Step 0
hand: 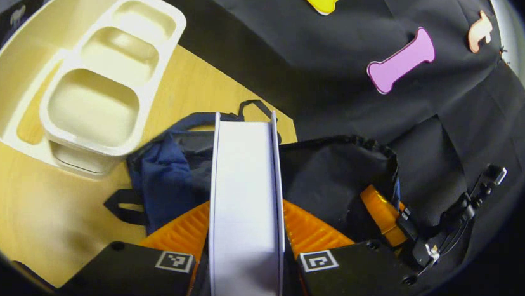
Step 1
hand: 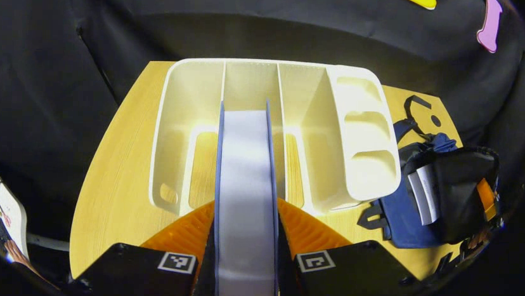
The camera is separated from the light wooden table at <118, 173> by 13.2 inches.
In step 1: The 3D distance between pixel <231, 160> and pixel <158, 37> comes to 20.4 inches.
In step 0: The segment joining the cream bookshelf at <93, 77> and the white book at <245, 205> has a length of 7.8 inches.
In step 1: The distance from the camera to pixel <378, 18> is 13.4 inches.
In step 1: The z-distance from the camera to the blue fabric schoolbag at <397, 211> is 13.4 inches.
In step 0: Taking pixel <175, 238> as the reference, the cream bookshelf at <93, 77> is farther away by 1.8 inches.
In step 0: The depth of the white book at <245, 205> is 4.3 inches.
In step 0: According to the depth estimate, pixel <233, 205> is 4.3 inches from the camera.
